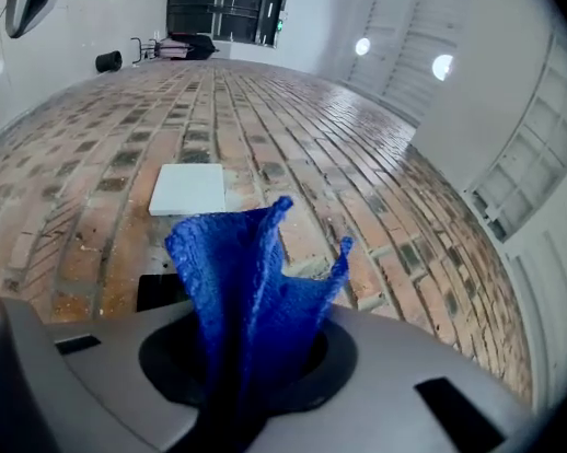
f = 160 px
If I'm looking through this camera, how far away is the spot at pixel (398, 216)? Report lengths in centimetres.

29.3 centimetres

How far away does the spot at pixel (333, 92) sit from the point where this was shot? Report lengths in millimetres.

1344 millimetres

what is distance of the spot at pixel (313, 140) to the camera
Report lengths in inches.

14.9 inches

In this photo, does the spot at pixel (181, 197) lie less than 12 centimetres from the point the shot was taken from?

No

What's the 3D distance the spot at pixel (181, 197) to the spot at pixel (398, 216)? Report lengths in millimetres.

364 millimetres

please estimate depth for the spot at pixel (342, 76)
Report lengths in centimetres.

366.8 centimetres

